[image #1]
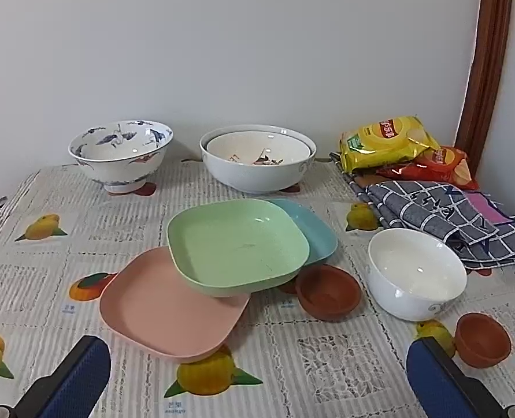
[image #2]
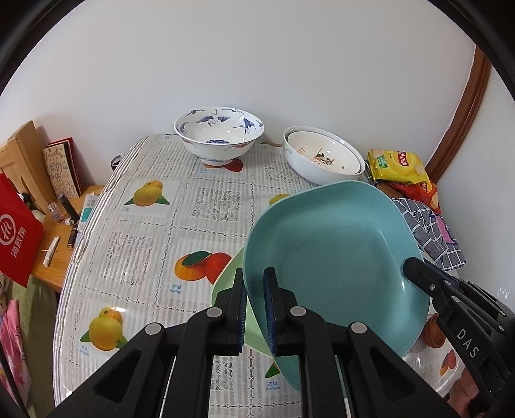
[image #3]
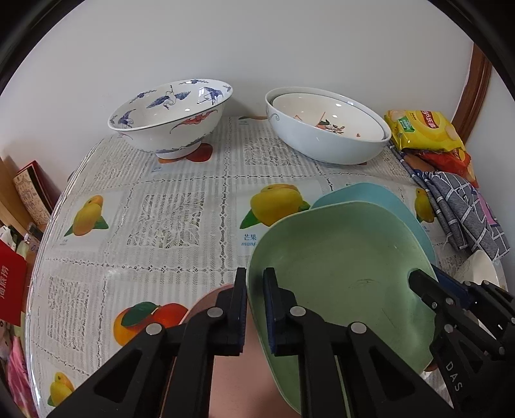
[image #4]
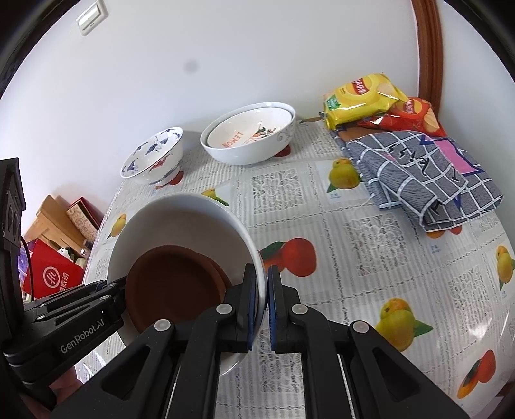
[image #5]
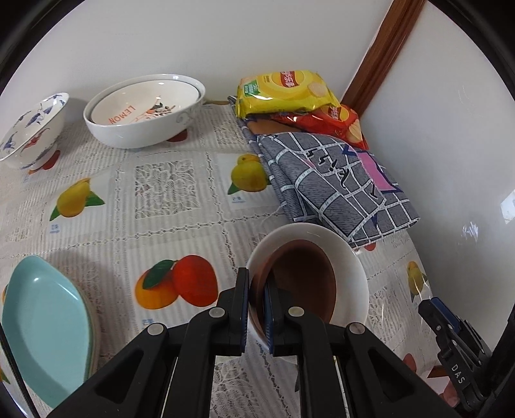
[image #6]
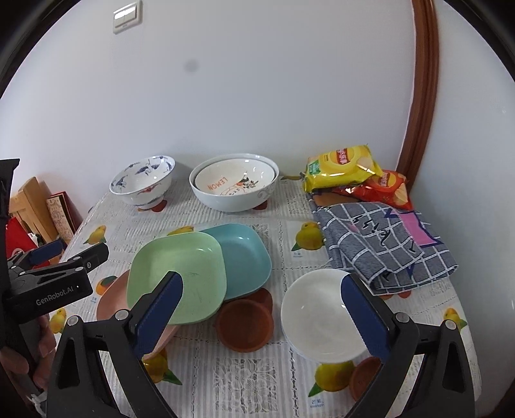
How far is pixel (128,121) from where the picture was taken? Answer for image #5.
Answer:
25.1 cm
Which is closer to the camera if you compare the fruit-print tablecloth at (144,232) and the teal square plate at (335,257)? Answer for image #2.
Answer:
The teal square plate
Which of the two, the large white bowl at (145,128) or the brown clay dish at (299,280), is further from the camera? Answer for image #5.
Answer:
The large white bowl
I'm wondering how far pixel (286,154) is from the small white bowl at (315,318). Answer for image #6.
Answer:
41.3 cm
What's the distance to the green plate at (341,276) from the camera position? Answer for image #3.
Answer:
13.5 cm
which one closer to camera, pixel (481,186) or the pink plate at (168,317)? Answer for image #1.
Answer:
The pink plate at (168,317)
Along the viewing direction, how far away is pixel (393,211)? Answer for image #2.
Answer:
13.9 cm
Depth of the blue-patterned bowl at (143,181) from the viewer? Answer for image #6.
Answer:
47.4 cm
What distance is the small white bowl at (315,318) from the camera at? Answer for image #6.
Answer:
24.5 cm
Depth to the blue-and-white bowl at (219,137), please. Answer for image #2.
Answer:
42.2 cm
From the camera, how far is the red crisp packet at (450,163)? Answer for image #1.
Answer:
60.2 cm
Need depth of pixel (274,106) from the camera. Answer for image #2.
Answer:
42.0 cm
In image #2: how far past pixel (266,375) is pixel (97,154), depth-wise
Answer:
27.4 cm
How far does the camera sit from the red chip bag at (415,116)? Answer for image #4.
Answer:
26.6 cm
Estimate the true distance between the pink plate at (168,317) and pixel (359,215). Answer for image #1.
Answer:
33.1 cm
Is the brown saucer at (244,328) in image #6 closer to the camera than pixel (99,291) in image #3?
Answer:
No
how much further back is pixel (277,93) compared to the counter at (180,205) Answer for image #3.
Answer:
6.5 cm
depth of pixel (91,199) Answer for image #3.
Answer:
21.0 cm
